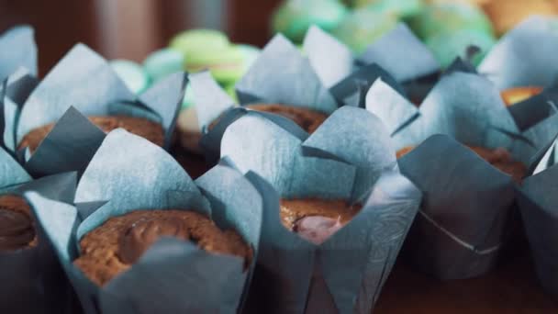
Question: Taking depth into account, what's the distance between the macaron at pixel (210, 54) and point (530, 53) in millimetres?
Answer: distance from the macaron at pixel (210, 54) to point (530, 53) is roughly 189 mm

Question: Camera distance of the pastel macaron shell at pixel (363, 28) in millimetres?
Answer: The pastel macaron shell at pixel (363, 28) sits 628 mm from the camera.

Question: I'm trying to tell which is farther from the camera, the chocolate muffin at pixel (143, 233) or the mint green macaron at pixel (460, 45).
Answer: Of the chocolate muffin at pixel (143, 233) and the mint green macaron at pixel (460, 45), the one sitting further away is the mint green macaron.

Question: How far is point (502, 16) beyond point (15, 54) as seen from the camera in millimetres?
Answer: Point (502, 16) sits deeper in the scene than point (15, 54), by 111 mm.

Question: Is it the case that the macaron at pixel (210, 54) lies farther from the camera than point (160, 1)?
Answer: no

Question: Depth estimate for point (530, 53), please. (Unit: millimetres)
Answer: The depth of point (530, 53) is 559 mm.

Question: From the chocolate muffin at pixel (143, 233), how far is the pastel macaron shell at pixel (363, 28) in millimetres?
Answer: In the real scene, the chocolate muffin at pixel (143, 233) and the pastel macaron shell at pixel (363, 28) are separated by 263 mm, point to point.

